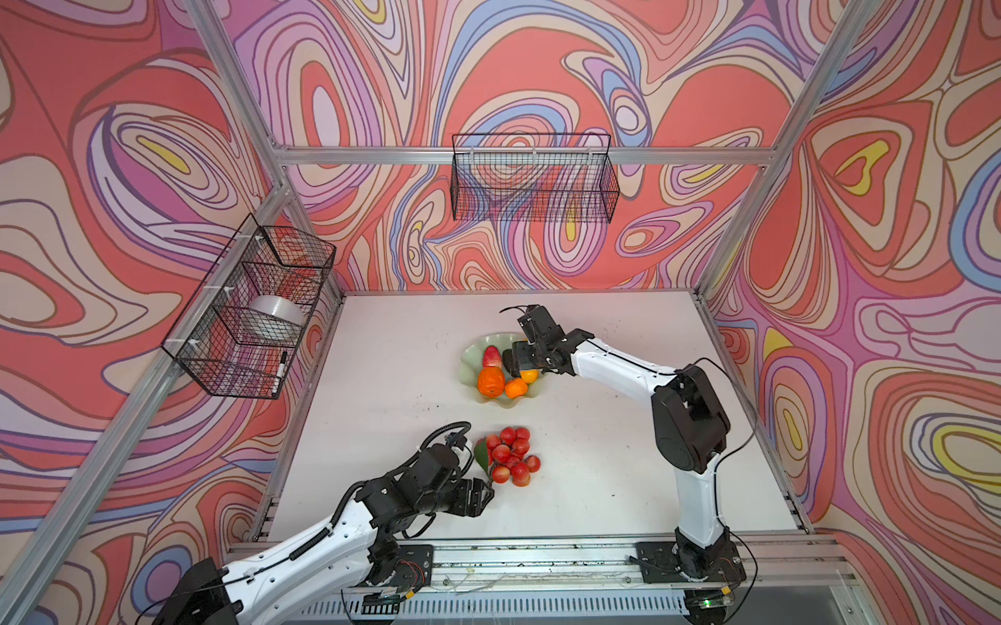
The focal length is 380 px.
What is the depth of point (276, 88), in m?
0.823
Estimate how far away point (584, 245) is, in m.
1.158
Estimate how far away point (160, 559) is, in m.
0.610
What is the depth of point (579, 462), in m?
0.892
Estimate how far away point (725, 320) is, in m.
1.166
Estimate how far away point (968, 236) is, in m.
0.553
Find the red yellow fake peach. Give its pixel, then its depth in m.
(491, 357), 1.019 m
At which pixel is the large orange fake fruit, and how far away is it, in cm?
(491, 379), 96.0 cm
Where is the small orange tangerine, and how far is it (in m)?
(514, 387), 0.957 m
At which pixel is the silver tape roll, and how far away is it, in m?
(270, 311), 0.758 m
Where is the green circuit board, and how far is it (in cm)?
(374, 602), 72.1 cm
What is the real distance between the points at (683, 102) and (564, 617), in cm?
109.3
